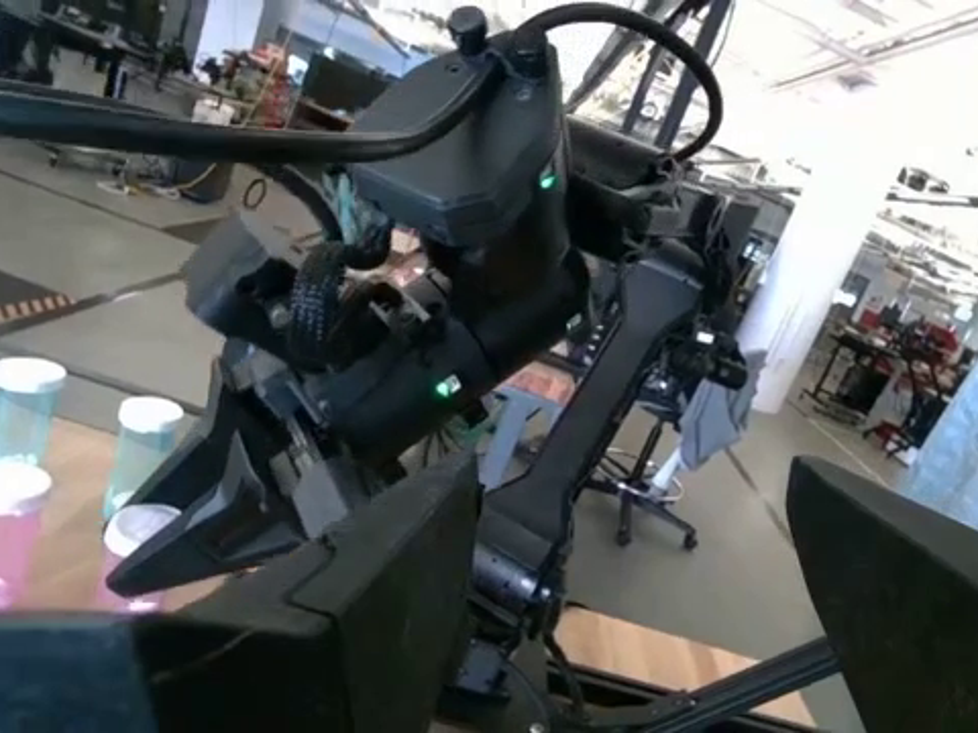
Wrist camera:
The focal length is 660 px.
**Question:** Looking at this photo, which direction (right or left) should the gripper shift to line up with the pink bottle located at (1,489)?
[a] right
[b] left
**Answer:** b

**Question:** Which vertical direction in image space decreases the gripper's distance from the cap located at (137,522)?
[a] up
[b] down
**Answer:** b

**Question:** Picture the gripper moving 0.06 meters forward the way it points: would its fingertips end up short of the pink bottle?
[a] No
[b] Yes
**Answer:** b

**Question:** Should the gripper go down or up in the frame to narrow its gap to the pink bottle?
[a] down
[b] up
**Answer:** a

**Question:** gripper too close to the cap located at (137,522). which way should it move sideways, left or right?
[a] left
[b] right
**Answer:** b

